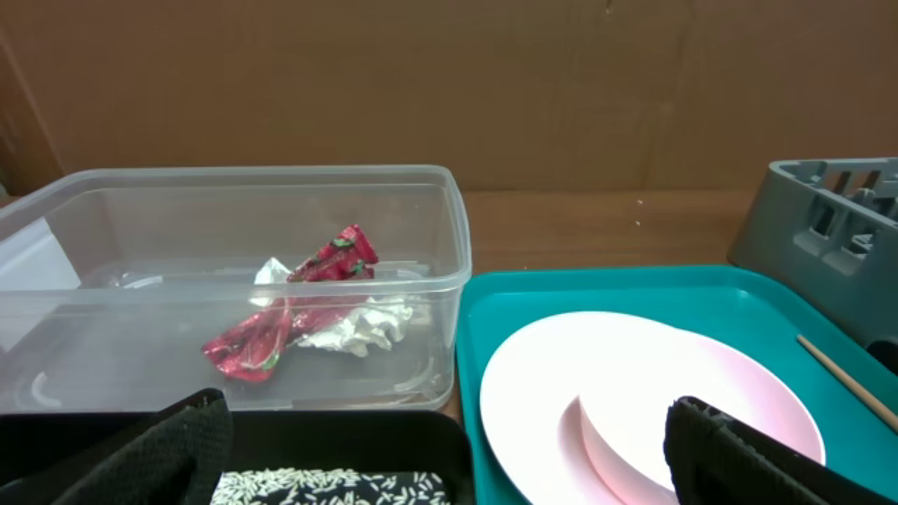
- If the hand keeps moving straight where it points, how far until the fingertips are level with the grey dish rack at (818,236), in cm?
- 28.3 cm
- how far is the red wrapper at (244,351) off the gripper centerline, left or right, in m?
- 0.121 m left
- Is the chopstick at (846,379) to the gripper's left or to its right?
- right
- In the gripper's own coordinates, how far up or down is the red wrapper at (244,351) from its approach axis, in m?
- 0.098 m down
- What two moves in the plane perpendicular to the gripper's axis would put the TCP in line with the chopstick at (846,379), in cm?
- 28.5 cm right; 15.2 cm down
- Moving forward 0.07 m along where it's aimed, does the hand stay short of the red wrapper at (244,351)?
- yes
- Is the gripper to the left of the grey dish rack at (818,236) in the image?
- yes
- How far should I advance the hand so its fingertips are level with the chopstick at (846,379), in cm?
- 18.1 cm
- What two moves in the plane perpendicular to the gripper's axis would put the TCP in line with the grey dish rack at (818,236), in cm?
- 31.4 cm right; 8.4 cm down
